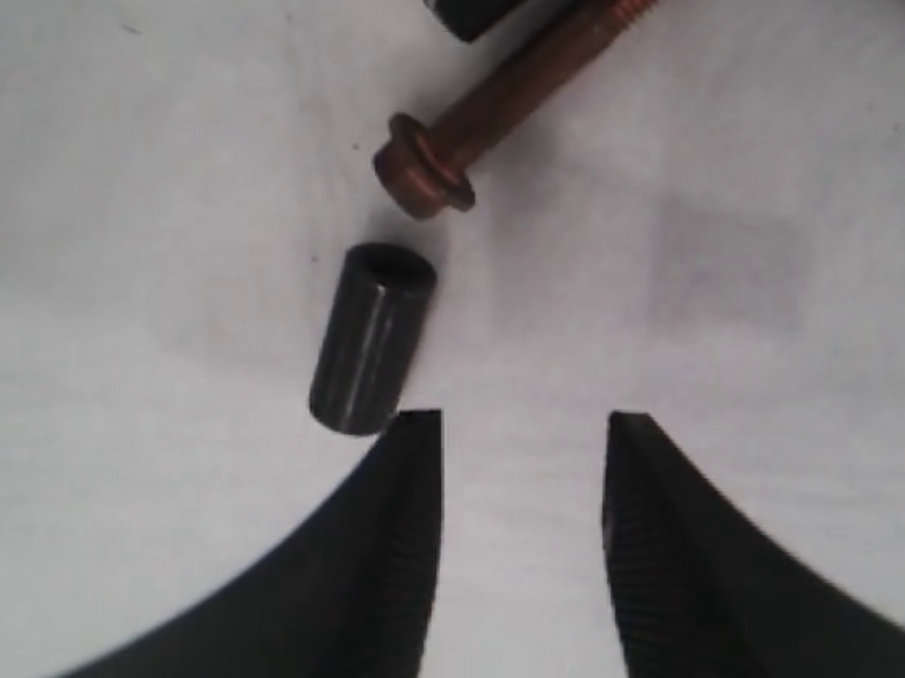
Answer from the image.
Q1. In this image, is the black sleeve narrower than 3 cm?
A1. yep

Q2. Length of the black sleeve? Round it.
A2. About 4 cm, I think.

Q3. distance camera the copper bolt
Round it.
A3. Roughly 13 cm from the viewpoint.

